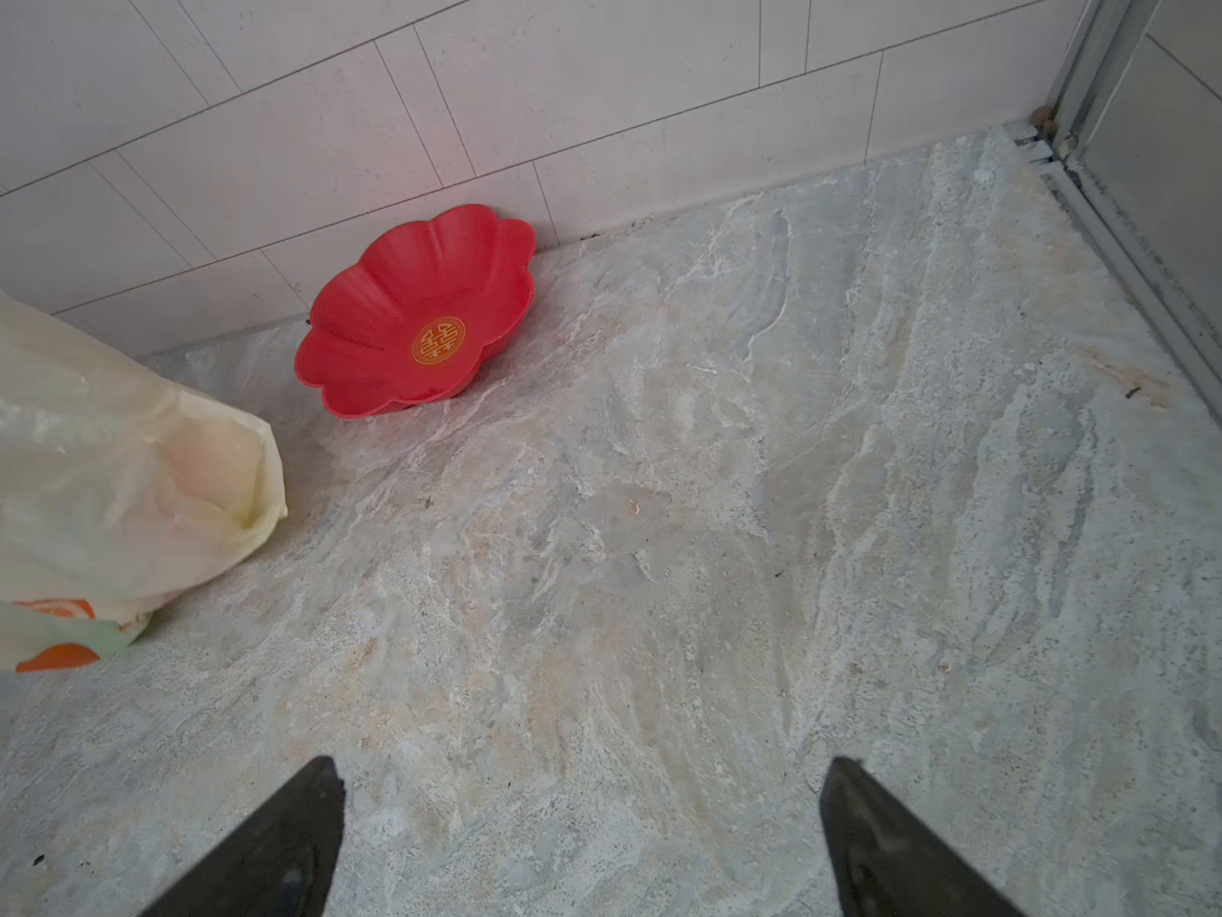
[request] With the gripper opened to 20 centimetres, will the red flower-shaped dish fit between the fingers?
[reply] No
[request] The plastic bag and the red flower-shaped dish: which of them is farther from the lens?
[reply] As for the plastic bag and the red flower-shaped dish, the farther away is the red flower-shaped dish.
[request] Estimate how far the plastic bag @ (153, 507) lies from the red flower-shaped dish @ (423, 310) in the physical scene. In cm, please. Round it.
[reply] Measured point to point, the red flower-shaped dish @ (423, 310) and the plastic bag @ (153, 507) are 30 centimetres apart.
